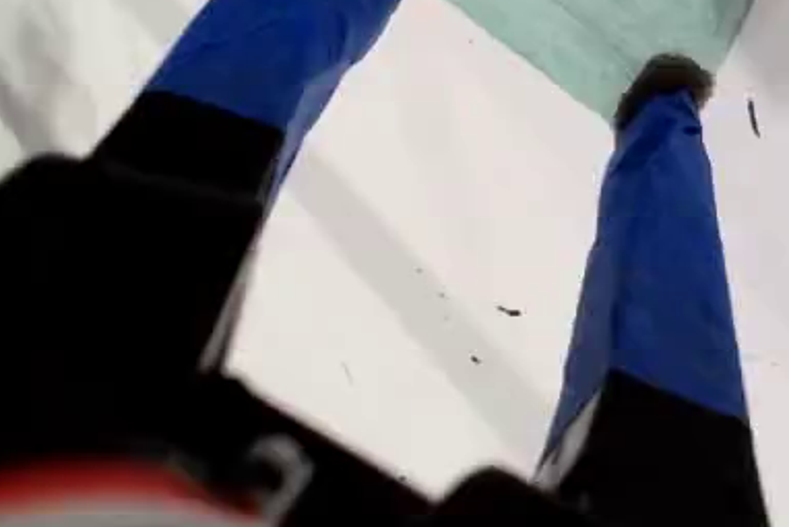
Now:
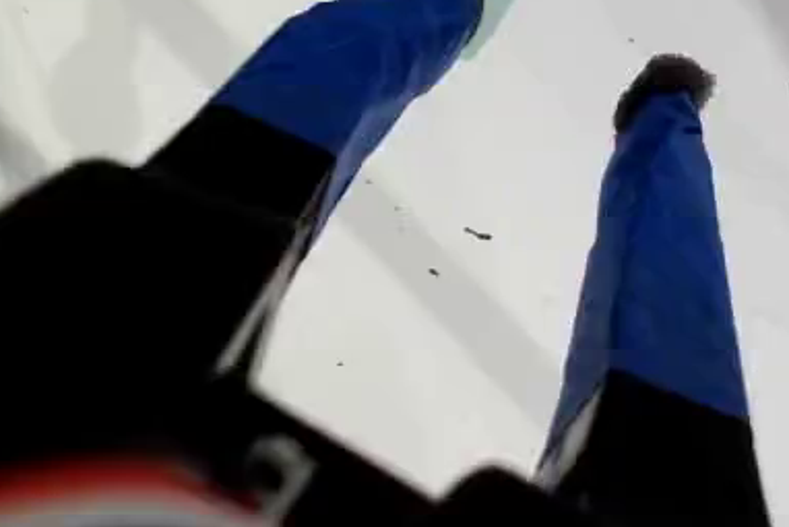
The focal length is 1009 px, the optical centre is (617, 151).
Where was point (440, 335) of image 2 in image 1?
[483, 425]
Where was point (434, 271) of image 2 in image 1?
[475, 358]
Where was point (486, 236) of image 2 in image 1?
[515, 312]
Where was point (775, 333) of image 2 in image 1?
[775, 378]
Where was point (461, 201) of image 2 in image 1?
[495, 276]
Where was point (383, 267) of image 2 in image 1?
[432, 357]
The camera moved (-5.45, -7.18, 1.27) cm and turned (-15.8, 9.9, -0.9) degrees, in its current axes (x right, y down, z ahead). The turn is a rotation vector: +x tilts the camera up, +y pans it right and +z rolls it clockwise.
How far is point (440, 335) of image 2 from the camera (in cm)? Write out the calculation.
Same point in image 1: (483, 425)
Lens distortion: small
Without the rotation = (483, 425) rotated by (15.8, -9.9, 0.9) degrees = (305, 141)
Shift in y = 141 - 335 = -194 px
Pixels from centre = 141 - 151 = -10 px
Depth = (focal length * move down - pixels from centre * move ahead) / shift = (1009 * (-7.18) - (-10) * 1.27) / (-194) = (-7244.62 - (-12.7)) / (-194) = -7231.92 / (-194) = 37.3 cm
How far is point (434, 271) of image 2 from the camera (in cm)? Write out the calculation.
Same point in image 1: (475, 358)
Lens distortion: small
Without the rotation = (475, 358) rotated by (15.8, -9.9, 0.9) degrees = (293, 75)
Shift in y = 75 - 271 = -196 px
Pixels from centre = 75 - 151 = -76 px
Depth = (focal length * move down - pixels from centre * move ahead) / shift = (1009 * (-7.18) - (-76) * 1.27) / (-196) = (-7244.62 - (-96.52)) / (-196) = -7148.1 / (-196) = 36.5 cm
